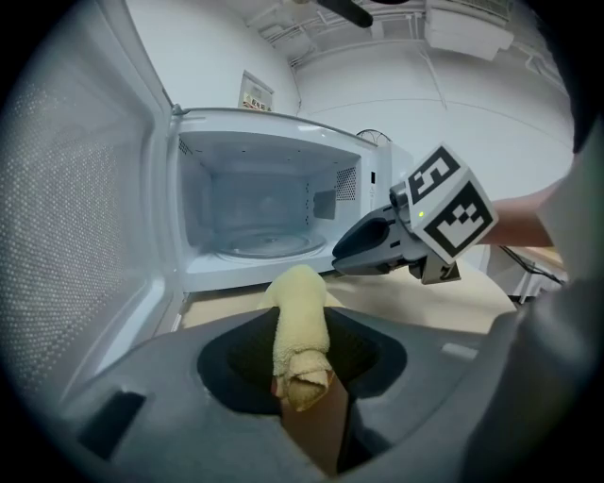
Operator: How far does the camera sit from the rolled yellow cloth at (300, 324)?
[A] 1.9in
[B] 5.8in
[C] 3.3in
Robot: C
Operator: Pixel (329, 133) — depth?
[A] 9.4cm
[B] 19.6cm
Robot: B
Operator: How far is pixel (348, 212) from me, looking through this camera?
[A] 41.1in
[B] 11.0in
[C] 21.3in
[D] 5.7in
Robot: B
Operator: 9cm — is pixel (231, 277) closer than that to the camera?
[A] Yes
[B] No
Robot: B
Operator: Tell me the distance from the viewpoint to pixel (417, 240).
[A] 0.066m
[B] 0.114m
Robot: B
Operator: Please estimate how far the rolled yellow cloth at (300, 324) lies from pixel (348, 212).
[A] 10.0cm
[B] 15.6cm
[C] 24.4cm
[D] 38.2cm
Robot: C
